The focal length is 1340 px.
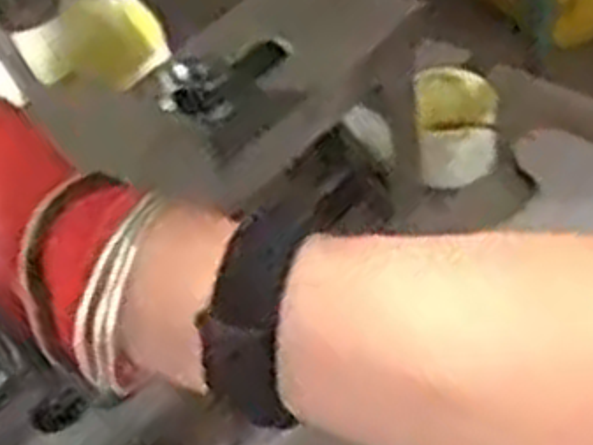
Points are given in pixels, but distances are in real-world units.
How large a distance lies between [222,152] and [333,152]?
0.154m

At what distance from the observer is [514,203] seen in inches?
33.04

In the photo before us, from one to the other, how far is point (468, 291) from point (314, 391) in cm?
5.5

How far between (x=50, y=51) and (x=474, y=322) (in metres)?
0.570

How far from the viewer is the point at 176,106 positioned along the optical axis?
0.687 m

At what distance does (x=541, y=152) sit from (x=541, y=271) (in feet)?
1.606

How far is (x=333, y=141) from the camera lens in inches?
31.83

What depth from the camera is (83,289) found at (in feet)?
1.350

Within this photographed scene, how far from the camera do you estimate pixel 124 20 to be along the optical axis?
0.857 m

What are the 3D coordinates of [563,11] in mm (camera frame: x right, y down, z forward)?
(443, -350, 2173)

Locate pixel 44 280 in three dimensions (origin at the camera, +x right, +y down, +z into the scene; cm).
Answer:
(-7.4, 1.7, 40.9)

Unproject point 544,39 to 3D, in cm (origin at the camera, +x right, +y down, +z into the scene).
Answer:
(42.2, -31.1, 223.9)

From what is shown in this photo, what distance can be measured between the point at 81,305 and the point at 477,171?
471 millimetres

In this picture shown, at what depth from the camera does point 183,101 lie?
0.688 m

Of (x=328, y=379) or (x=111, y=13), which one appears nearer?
(x=328, y=379)

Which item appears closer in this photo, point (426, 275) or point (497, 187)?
point (426, 275)

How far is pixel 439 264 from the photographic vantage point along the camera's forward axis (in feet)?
1.228

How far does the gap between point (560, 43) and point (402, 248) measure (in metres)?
1.992

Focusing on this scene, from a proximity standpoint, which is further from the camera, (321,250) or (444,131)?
(444,131)

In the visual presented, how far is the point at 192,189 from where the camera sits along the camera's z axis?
2.222 ft

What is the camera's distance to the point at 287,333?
0.387 meters
